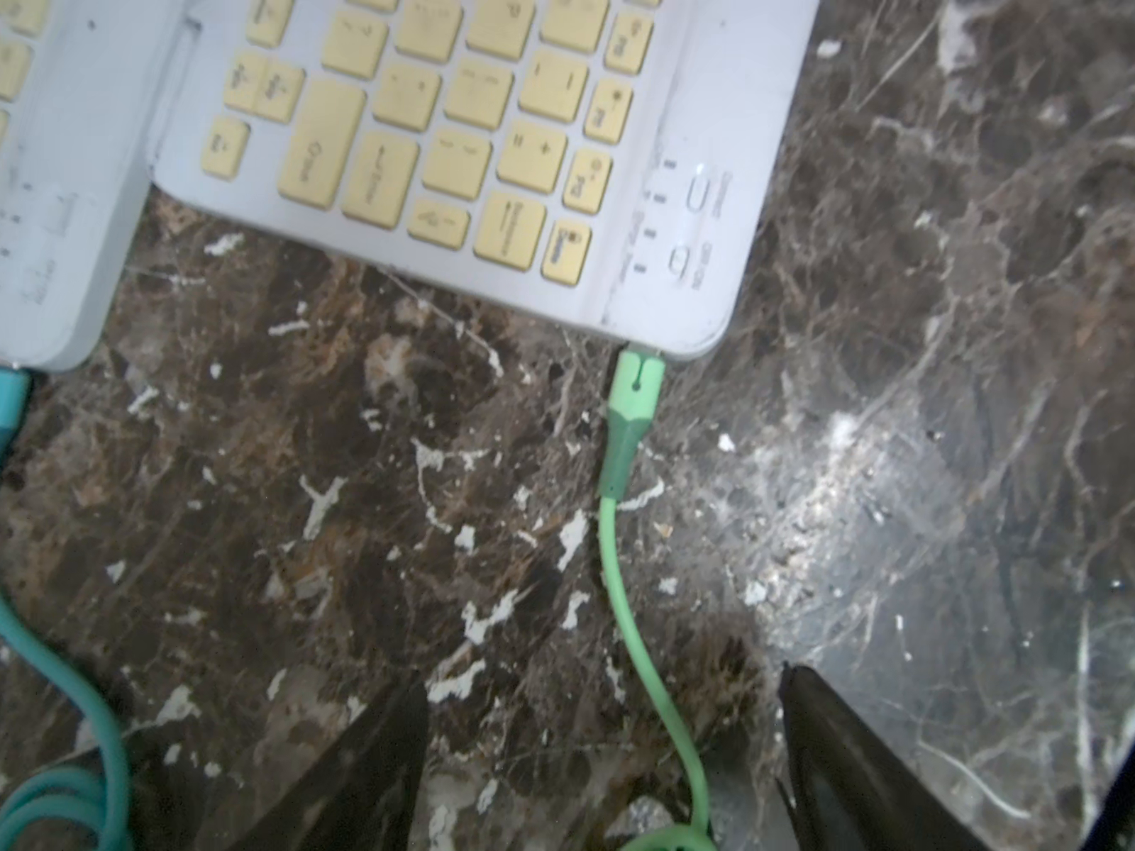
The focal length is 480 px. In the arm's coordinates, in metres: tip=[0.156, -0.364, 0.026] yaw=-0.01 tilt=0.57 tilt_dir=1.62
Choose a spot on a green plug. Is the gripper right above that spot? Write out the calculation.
Green plug: at (639, 376)
Spot straight below the gripper: (606, 663)
Offset right in the picture ≈ 0.008 m
Offset up in the picture ≈ 0.061 m
Picture right, in the arm's axes = (cos(yaw), sin(yaw)) = (cos(-0.01), sin(-0.01)) = (1.000, -0.010)
Picture up, in the arm's axes = (-sin(yaw), cos(yaw)) = (0.010, 1.000)
Move = offset right × picture right + offset up × picture up = 0.008 × (1.000, -0.010) + 0.061 × (0.010, 1.000) = (0.009, 0.061) m
New position = tip + move = (0.156, -0.364) + (0.009, 0.061) = (0.165, -0.303) m
Distance to move = √(0.009² + 0.061²) = 0.062 m
Lined up (within 0.02 m)? 0.062 ≥ 0.02, so no
